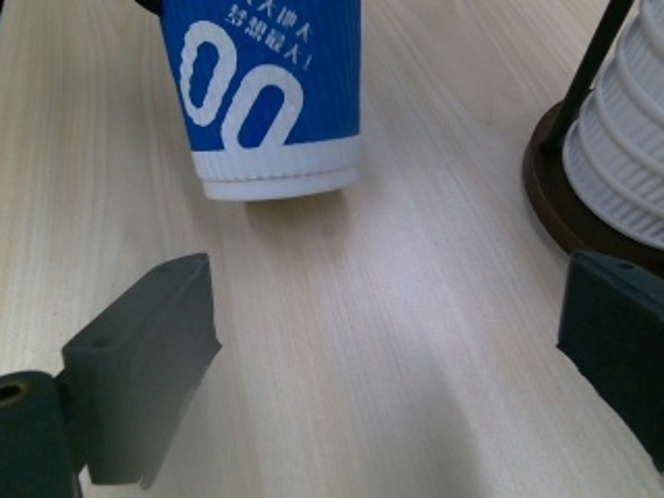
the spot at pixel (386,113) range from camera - 8.5 in
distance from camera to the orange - not visible
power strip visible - 0
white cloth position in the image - white cloth not found
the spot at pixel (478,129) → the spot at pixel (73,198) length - 7.2 in
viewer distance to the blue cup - 5.3 in
